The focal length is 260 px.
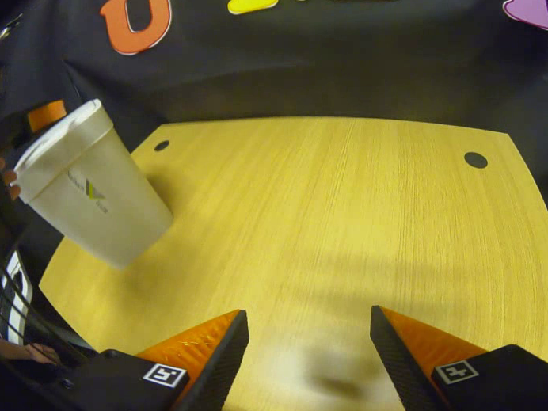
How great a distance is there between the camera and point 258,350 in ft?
0.925

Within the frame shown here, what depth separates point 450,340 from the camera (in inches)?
3.32

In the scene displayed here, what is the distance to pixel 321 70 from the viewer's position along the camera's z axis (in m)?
0.467

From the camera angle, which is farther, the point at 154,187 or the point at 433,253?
the point at 154,187

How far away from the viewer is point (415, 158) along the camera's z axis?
43.2 cm

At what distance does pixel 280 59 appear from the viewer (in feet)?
1.537

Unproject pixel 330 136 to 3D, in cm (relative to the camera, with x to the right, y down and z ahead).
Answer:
(12.2, -17.3, 53.2)

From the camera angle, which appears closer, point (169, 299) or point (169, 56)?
point (169, 299)

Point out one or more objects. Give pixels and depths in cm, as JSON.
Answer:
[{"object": "wood-grain desk", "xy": [340, 225], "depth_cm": 38.0}]

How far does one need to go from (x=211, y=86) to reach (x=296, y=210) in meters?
0.442

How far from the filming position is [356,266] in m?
0.328

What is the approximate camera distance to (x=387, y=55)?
0.383 meters

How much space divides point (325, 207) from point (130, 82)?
26.10 inches

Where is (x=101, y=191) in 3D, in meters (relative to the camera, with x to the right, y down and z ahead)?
(-0.265, -0.022, 0.321)

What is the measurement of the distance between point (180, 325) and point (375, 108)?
0.619 metres

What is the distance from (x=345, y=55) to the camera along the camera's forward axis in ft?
1.363

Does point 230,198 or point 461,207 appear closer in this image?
point 461,207

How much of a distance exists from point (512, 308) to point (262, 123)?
0.693m
